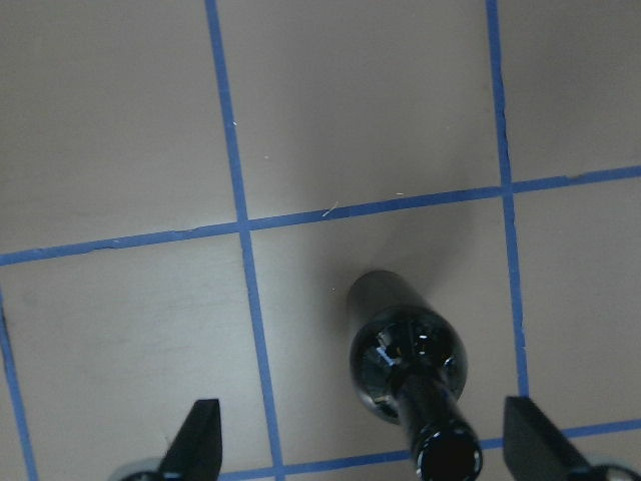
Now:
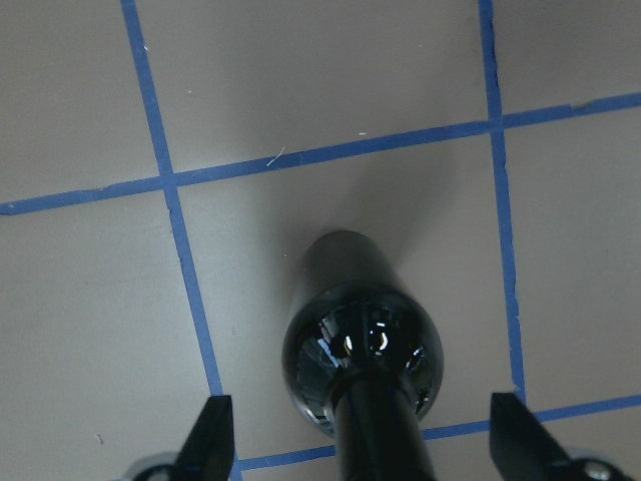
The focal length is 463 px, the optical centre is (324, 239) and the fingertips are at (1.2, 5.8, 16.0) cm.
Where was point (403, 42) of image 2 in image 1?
[433, 124]
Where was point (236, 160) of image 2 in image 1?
[299, 211]
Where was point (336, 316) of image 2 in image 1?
[389, 330]
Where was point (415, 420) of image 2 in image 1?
[455, 401]
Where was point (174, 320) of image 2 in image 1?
[239, 339]
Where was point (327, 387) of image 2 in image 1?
[386, 380]
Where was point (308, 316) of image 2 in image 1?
[368, 331]
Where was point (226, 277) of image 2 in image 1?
[284, 305]
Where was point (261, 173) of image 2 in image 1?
[318, 222]
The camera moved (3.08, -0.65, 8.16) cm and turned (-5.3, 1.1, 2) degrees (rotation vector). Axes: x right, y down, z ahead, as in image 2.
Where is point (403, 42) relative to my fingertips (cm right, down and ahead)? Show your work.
In image 1: (433, 124)
Lens distortion: small
Corrected for the turn = (433, 124) rotated by (5.3, -1.1, -2) degrees = (422, 74)
Parallax in y = 74 - 42 = 32 px
Pixels from centre = 74 - 239 = -165 px
Depth = (focal length × move down - pixels from centre × move ahead) / parallax = (463 × (-0.65) - (-165) × 8.16) / 32 = (-300.95 - (-1346.4)) / 32 = 1045.45 / 32 = 32.7 cm
Right of the camera = (x - centre x) × depth / focal length = (403 - 324) × 32.7 / 463 = 5.6 cm
Down from the camera = (y - centre y) × depth / focal length = (42 - 239) × 32.7 / 463 = -13.9 cm
From the fingertips = (right, down, depth) - fingertips = (5.6, -13.9, 32.7) - (1.2, 5.8, 16.0) = (4.4, -19.7, 16.7) cm
Would the fingertips close on that exact spot? no
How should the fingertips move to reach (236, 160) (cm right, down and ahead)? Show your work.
In image 1: (299, 211)
Lens distortion: small
Corrected for the turn = (299, 211) rotated by (5.3, -1.1, -2) degrees = (288, 169)
Parallax in x = 288 - 236 = 52 px
Pixels from centre = 288 - 324 = -36 px
Depth = (focal length × move right - pixels from centre × move ahead) / parallax = (463 × 3.08 - (-36) × 8.16) / 52 = (1426.04 - (-293.76)) / 52 = 1719.8 / 52 = 33.1 cm
Right of the camera = (x - centre x) × depth / focal length = (236 - 324) × 33.1 / 463 = -6.3 cm
Down from the camera = (y - centre y) × depth / focal length = (160 - 239) × 33.1 / 463 = -5.6 cm
From the fingertips = (right, down, depth) - fingertips = (-6.3, -5.6, 33.1) - (1.2, 5.8, 16.0) = (-7.5, -11.4, 17.1) cm
Would the fingertips close on that exact spot? no
